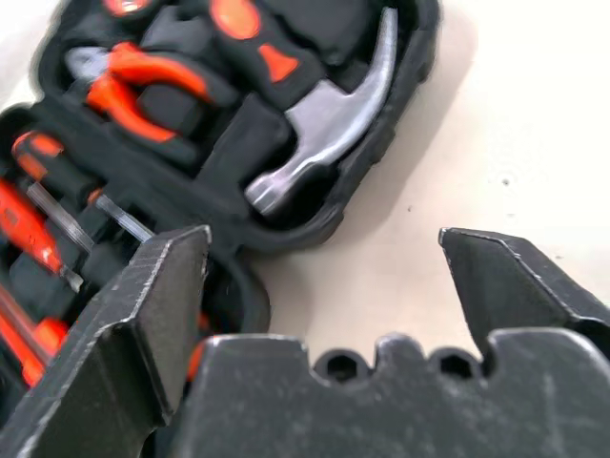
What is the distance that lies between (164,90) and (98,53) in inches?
2.59

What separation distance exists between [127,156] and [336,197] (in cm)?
12.0

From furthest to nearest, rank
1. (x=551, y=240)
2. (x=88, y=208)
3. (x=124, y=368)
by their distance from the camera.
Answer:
(x=88, y=208) > (x=551, y=240) > (x=124, y=368)

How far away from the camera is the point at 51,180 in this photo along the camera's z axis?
0.731ft

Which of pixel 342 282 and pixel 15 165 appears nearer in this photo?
pixel 342 282

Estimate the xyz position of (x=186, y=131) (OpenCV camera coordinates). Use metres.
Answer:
(-0.062, -0.050, 0.201)

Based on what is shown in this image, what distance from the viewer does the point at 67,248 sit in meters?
0.211

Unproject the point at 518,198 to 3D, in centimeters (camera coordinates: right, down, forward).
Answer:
(9.3, -1.1, 16.3)

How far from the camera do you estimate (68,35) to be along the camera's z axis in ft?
0.804

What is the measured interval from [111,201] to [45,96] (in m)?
0.106

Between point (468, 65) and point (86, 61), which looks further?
point (86, 61)

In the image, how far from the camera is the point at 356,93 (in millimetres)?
169

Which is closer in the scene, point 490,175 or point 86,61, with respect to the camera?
point 490,175

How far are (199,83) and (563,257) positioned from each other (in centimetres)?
18.7

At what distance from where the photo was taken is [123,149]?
209mm

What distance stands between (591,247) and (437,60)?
0.110 metres

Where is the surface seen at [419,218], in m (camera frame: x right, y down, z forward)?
(0.054, -0.003, 0.174)

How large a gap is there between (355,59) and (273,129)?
0.053 metres

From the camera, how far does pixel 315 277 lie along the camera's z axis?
0.593 feet

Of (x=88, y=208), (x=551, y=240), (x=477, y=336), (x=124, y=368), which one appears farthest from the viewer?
(x=88, y=208)

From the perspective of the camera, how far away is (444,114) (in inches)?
7.17

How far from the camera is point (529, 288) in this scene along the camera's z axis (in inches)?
2.66

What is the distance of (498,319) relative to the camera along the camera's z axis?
78mm
